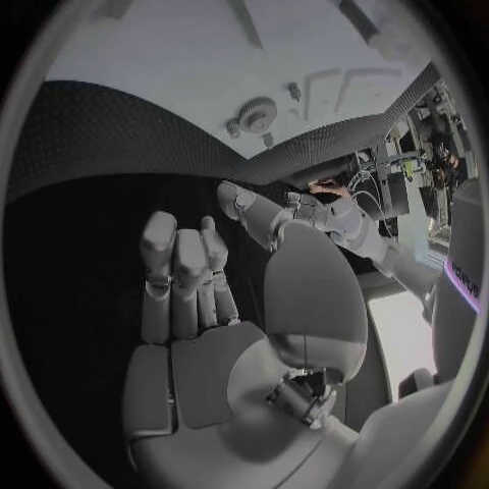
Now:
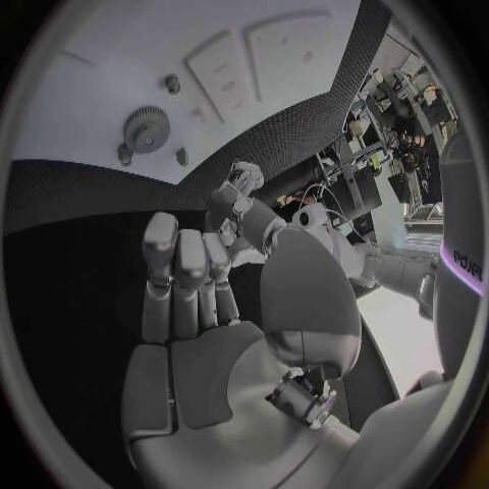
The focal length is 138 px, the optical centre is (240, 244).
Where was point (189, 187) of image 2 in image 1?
[254, 163]
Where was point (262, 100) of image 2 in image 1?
[337, 112]
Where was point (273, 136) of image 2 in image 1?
[331, 134]
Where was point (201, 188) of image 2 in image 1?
[260, 165]
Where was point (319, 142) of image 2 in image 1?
[362, 144]
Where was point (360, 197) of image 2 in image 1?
[390, 200]
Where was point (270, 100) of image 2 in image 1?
[342, 113]
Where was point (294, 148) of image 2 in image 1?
[343, 145]
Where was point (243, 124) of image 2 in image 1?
[317, 125]
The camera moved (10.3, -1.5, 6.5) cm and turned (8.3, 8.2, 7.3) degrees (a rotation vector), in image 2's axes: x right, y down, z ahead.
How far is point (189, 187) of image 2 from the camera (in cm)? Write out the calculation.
In image 1: (254, 163)
Lens distortion: too large to triangulate
Estimated depth ≈ 36.0 cm
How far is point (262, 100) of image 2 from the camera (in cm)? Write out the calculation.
In image 1: (337, 112)
Lens distortion: too large to triangulate
Estimated depth ≈ 17.6 cm
